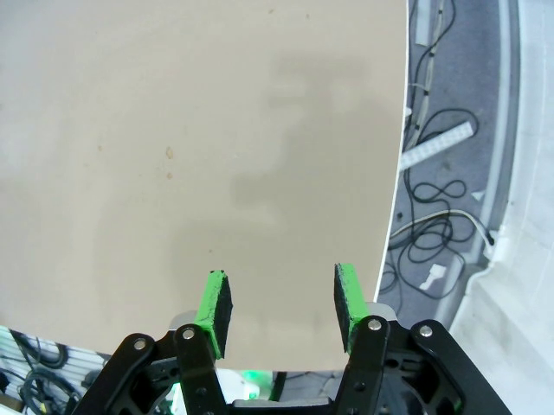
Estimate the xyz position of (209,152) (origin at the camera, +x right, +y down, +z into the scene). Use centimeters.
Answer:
(-6.4, -5.7, 28.3)

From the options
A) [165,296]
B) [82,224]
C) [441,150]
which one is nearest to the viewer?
[82,224]

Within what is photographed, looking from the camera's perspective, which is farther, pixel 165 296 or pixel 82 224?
pixel 165 296

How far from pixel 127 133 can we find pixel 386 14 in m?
0.271

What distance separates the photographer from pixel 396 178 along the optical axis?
296mm

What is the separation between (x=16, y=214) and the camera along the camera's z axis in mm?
299

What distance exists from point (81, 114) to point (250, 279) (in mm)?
251

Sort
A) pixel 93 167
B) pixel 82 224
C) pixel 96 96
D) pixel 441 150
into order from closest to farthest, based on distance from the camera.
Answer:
pixel 96 96 → pixel 93 167 → pixel 82 224 → pixel 441 150

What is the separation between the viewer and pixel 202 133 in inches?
10.89

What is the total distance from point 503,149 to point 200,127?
1423 millimetres

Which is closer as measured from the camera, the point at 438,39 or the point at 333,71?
the point at 333,71

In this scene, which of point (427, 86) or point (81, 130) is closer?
point (81, 130)

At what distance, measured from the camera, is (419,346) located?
89 mm

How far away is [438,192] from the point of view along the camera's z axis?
1.224m

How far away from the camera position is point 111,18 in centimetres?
23.1

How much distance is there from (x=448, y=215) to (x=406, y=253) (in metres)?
0.261

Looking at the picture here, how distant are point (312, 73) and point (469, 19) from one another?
1248 millimetres

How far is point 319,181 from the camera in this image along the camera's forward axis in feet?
0.970

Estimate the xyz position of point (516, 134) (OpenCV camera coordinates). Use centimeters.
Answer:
(110.2, -36.6, 111.6)

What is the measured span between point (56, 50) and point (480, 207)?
1559mm

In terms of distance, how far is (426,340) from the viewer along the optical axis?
0.091 meters

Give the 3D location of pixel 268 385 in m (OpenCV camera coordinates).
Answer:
(-0.018, 0.351, 0.576)

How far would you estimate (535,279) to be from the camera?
941 millimetres
